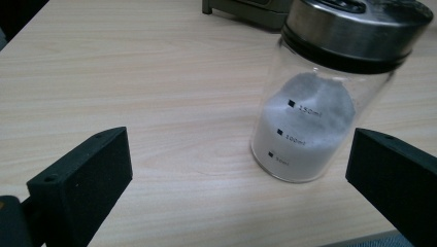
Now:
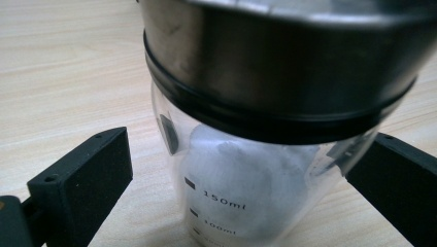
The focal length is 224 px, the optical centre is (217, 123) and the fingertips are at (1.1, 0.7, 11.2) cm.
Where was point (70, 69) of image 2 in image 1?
[159, 56]
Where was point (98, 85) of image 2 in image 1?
[180, 69]
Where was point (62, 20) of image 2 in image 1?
[149, 22]
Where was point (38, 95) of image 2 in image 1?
[138, 70]
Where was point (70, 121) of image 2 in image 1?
[167, 90]
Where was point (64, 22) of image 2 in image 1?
[150, 23]
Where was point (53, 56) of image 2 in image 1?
[145, 46]
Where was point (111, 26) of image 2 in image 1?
[185, 29]
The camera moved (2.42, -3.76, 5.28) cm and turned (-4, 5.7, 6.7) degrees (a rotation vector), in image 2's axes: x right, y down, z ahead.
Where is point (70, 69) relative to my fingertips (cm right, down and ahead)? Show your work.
In image 1: (159, 56)
Lens distortion: small
Corrected for the turn = (159, 56) rotated by (4, -5.7, -6.7) degrees = (124, 45)
Shift in x = 124 - 70 = 54 px
Pixels from centre = 124 - 217 = -93 px
Depth = (focal length * move right - pixels from centre * move ahead) / shift = (224 * 2.42 - (-93) * 5.28) / 54 = (542.08 - (-491.04)) / 54 = 1033.12 / 54 = 19.1 cm
Right of the camera ~ -12.7 cm
Down from the camera ~ -4.6 cm
From the fingertips = (right, down, depth) - fingertips = (-12.7, -4.6, 19.1) - (1.1, 0.7, 11.2) = (-13.8, -5.3, 7.9) cm
Between the fingers? no
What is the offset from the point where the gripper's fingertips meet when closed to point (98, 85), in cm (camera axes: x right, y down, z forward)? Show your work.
In image 1: (180, 69)
Lens distortion: small
Corrected for the turn = (180, 69) rotated by (4, -5.7, -6.7) degrees = (148, 57)
Shift in x = 148 - 98 = 50 px
Pixels from centre = 148 - 217 = -69 px
Depth = (focal length * move right - pixels from centre * move ahead) / shift = (224 * 2.42 - (-69) * 5.28) / 50 = (542.08 - (-364.32)) / 50 = 906.4 / 50 = 18.1 cm
Right of the camera = (x - centre x) * depth / focal length = (98 - 217) * 18.1 / 224 = -9.6 cm
Down from the camera = (y - centre y) * depth / focal length = (85 - 123) * 18.1 / 224 = -3.1 cm
From the fingertips = (right, down, depth) - fingertips = (-9.6, -3.1, 18.1) - (1.1, 0.7, 11.2) = (-10.7, -3.8, 6.9) cm
Between the fingers? no
